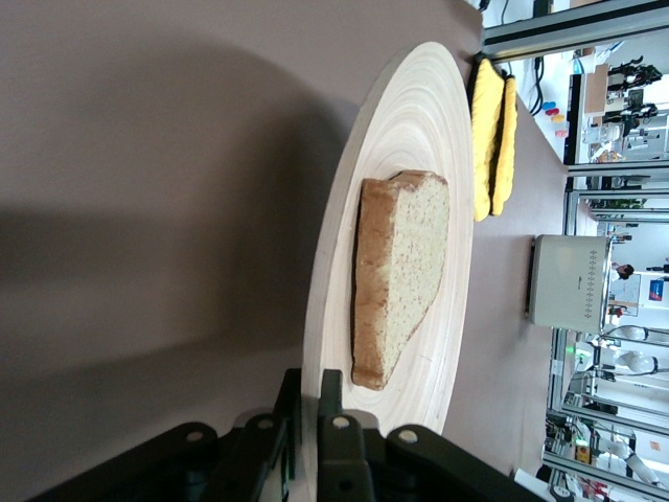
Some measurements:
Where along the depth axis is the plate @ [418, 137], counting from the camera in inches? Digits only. 9.9
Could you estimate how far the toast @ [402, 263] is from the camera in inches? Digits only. 8.4
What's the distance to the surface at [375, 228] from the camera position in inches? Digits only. 7.6
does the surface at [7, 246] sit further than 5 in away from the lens yes
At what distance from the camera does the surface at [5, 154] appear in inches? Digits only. 5.9
